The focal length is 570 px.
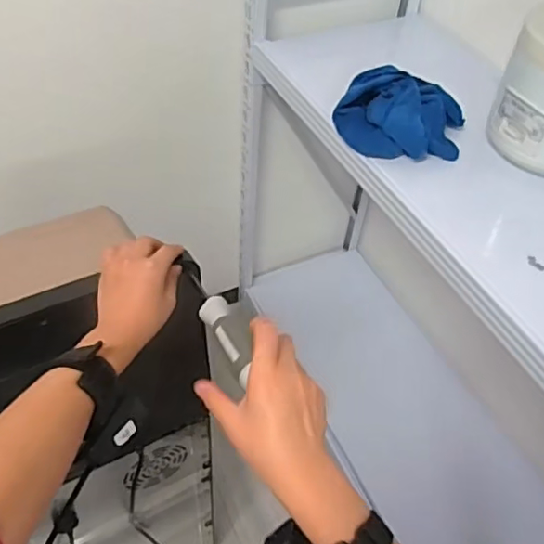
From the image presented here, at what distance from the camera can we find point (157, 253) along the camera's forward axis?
557 mm

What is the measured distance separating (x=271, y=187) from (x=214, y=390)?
3.983 feet

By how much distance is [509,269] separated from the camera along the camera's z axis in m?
1.00

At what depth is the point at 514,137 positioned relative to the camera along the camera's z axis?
0.89 meters

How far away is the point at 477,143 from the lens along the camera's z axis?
3.645 ft

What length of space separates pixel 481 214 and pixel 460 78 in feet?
1.17

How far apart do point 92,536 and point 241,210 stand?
89.6 cm

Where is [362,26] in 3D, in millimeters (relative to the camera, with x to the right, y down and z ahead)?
(203, -552, 1272)

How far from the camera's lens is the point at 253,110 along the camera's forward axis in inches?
51.27

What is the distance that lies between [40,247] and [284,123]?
0.97m

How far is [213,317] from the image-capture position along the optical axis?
503 millimetres

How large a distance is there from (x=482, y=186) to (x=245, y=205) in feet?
2.14

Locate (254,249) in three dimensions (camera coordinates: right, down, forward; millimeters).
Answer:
(-53, -70, 1743)

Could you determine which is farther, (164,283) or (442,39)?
(442,39)

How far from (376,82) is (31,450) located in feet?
2.53

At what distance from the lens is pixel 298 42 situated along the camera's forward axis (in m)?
1.21

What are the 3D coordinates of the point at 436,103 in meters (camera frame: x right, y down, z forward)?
(0.264, -0.270, 0.906)

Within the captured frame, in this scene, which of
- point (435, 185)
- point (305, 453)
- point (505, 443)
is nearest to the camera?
point (305, 453)

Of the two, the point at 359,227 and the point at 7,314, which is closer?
the point at 7,314

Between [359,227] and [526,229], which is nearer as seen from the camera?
[526,229]

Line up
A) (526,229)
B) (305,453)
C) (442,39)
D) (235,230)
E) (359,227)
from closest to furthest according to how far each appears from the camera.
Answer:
(305,453), (526,229), (442,39), (235,230), (359,227)

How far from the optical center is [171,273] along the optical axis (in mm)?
584

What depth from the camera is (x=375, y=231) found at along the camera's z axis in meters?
1.79
